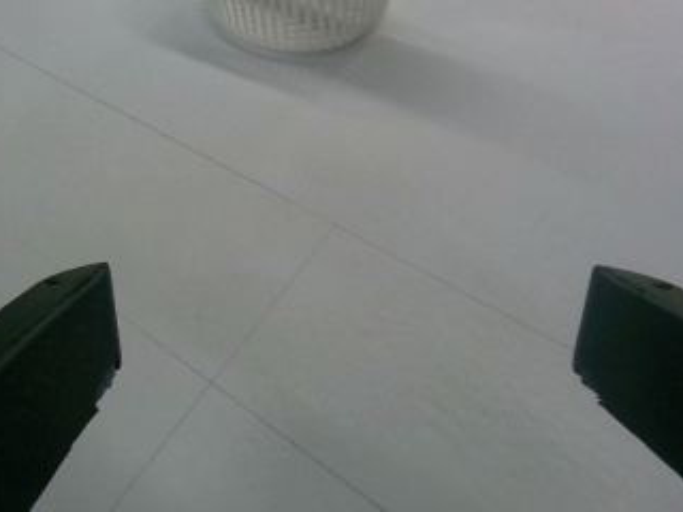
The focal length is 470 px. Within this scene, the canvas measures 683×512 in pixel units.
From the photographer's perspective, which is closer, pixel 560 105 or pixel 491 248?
pixel 491 248

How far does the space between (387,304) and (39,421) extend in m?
0.16

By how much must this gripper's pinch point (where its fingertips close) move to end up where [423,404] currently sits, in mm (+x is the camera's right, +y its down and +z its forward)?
(33, 52, 73)

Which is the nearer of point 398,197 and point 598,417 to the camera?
point 598,417

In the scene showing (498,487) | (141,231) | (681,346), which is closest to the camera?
(681,346)

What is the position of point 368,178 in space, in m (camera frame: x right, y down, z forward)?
(0.013, -0.040, 0.242)

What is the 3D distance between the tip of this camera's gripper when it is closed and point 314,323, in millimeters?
92

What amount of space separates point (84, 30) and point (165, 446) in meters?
0.29

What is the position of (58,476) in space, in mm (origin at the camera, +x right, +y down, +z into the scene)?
(-106, 83, 165)

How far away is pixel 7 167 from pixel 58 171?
31 mm

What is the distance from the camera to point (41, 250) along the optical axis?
0.706ft

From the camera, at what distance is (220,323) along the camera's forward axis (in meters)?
0.20

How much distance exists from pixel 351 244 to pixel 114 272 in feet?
0.37

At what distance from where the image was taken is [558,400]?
18.9 centimetres

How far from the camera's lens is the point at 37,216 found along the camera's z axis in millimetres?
226

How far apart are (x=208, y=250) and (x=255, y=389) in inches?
2.80

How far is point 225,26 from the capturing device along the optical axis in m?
0.29

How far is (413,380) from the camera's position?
0.625 ft

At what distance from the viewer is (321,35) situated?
0.903ft

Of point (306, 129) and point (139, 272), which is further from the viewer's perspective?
point (306, 129)

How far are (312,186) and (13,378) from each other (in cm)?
19.0

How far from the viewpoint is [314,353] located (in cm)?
19.5

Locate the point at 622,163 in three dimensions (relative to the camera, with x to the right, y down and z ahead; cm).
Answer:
(14.4, -4.8, 25.0)

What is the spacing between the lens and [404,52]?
0.963 ft

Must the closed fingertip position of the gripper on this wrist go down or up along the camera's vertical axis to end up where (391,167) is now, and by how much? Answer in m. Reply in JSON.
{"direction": "up", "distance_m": 0.053}

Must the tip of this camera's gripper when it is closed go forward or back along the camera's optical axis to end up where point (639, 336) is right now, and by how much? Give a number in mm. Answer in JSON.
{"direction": "back", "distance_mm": 31}

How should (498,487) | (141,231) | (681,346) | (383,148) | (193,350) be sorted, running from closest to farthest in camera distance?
(681,346) < (498,487) < (193,350) < (141,231) < (383,148)
